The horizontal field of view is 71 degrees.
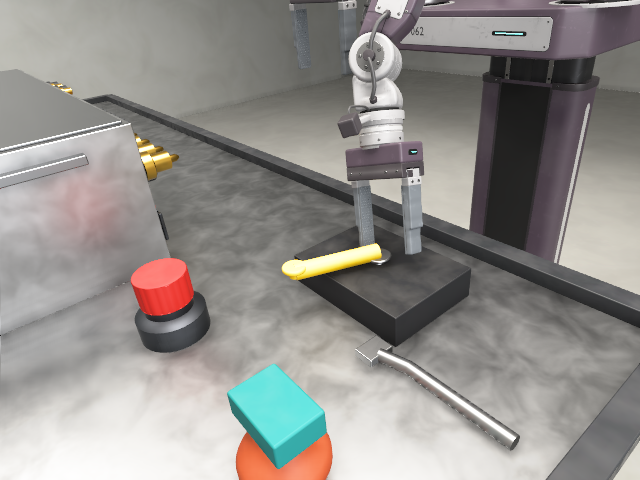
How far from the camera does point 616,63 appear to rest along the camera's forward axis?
13.933ft

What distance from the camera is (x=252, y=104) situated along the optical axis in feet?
16.71

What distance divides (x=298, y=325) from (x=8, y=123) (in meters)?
0.59

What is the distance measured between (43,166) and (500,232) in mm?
1097

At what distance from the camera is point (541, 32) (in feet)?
2.46

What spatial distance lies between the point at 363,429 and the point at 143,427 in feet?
0.83

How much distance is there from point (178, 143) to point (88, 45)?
3373mm

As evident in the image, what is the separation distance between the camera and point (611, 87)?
435.2 centimetres

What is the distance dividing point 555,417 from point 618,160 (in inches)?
117.20

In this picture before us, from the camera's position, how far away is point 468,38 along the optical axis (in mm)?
853

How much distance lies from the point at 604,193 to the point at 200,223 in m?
2.39

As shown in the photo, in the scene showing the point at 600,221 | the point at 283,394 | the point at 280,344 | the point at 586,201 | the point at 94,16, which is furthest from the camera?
the point at 94,16

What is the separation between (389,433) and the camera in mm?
485

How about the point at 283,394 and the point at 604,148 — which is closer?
the point at 283,394

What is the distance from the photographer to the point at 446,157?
3.17 meters

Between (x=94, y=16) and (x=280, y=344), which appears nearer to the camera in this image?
(x=280, y=344)

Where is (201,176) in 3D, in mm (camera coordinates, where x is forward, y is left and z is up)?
(1208, 317, 170)

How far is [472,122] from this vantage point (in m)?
3.82

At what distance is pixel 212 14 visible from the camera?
15.324ft

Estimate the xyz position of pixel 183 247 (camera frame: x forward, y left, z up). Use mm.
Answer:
(879, 265, -15)

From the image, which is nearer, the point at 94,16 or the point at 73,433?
the point at 73,433

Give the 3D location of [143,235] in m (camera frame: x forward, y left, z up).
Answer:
(0.775, 0.303, 0.008)

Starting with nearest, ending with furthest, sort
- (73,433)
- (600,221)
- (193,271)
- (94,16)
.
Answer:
(73,433), (193,271), (600,221), (94,16)
